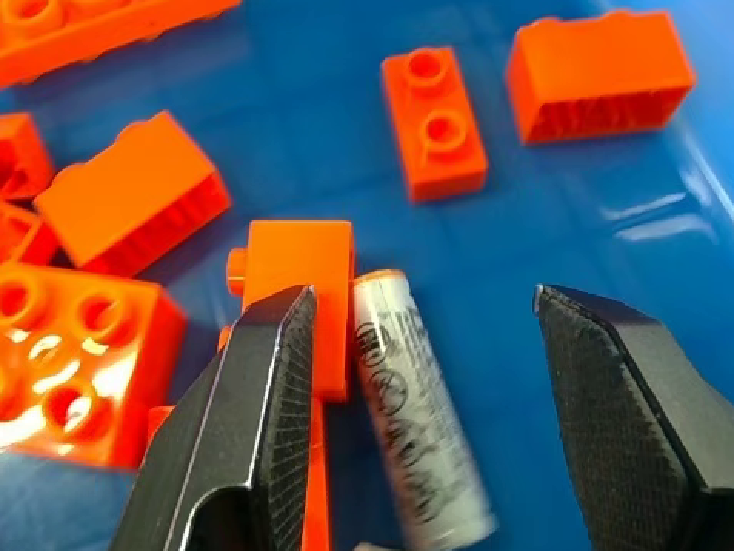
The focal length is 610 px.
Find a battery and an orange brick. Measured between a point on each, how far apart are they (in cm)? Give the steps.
Battery: at (442, 500), depth ≈ 10.7 cm
Orange brick: at (70, 354), depth ≈ 11.0 cm
Difference across the image ≈ 7.2 cm
Depth difference = 11.0 - 10.7 = 0.3 cm
Distance = √(difference across the image² + depth difference²) = √(7.2² + 0.3²) = 7.2 cm
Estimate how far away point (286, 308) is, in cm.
9.9
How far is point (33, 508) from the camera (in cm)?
12.0
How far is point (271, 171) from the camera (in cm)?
14.2
